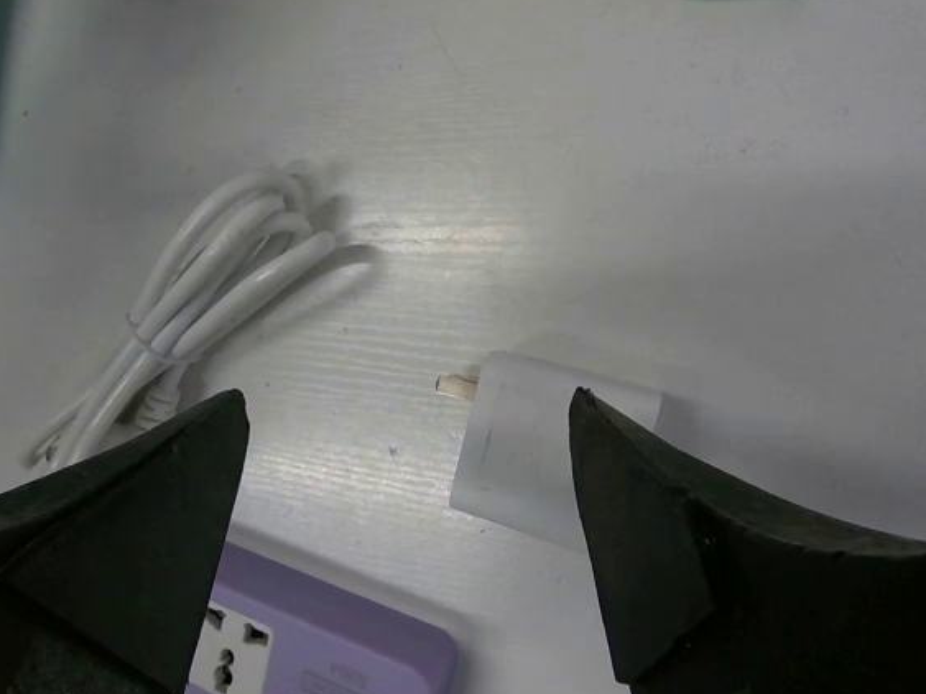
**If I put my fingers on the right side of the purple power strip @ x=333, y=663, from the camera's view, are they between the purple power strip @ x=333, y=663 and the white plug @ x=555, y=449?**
Yes

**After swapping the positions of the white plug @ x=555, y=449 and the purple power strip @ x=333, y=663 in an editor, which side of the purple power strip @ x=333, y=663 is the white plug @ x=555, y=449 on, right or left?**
Left

